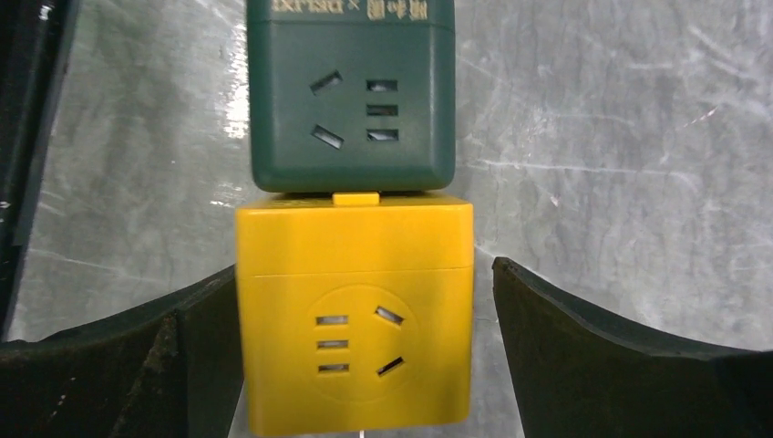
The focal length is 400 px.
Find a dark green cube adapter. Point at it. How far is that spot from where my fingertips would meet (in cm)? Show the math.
Where the fingertips would meet: at (378, 267), depth ≈ 14.9 cm
Dark green cube adapter: at (353, 58), depth ≈ 10.2 cm
Ahead = object depth - fingertip depth = 10.2 - 14.9 = -4.7 cm
Right of the fingertips ≈ -0.5 cm
Down from the fingertips ≈ -5.9 cm
Distance = √(ahead² + right² + down²) = √((-4.7)² + (-0.5)² + (-5.9)²) = 7.6 cm
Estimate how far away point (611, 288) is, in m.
0.170
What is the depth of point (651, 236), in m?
0.172
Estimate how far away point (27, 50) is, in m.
0.147
